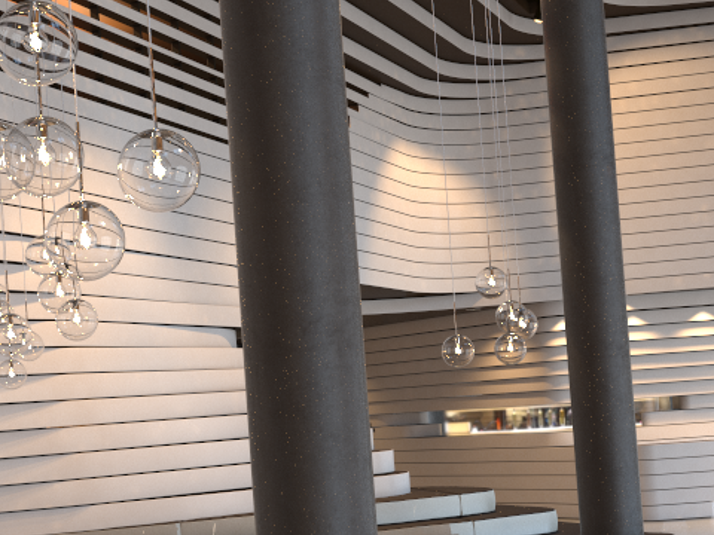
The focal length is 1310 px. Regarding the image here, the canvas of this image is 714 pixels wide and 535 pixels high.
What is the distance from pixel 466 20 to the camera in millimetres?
14816

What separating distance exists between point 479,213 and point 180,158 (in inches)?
538

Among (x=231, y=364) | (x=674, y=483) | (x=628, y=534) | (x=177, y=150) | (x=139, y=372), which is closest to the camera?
(x=177, y=150)

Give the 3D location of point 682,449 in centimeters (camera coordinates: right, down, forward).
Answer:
(383, 216, 1563)

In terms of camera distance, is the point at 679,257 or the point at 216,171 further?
the point at 679,257

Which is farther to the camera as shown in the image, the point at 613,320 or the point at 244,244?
the point at 613,320

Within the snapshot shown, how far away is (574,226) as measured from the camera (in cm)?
807

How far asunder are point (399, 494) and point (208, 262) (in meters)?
2.50

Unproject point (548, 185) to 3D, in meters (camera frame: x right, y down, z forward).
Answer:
(2.29, -0.98, 16.07)

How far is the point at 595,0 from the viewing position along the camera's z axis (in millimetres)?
8213

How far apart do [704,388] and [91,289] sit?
9896mm

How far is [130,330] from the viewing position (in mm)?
9448

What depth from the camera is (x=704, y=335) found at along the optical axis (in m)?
16.4

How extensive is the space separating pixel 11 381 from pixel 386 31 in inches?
313

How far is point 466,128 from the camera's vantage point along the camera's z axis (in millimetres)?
16205

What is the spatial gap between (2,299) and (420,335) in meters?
11.3

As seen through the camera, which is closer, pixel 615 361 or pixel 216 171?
pixel 615 361

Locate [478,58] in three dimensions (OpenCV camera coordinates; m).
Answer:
(1.41, -2.44, 15.81)

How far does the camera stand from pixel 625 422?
7.94 meters

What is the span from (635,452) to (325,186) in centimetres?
461

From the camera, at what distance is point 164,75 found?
34.2ft

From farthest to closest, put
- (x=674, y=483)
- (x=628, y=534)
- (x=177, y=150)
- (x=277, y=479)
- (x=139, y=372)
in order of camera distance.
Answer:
(x=674, y=483)
(x=139, y=372)
(x=628, y=534)
(x=277, y=479)
(x=177, y=150)

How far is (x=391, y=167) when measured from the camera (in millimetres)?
15062
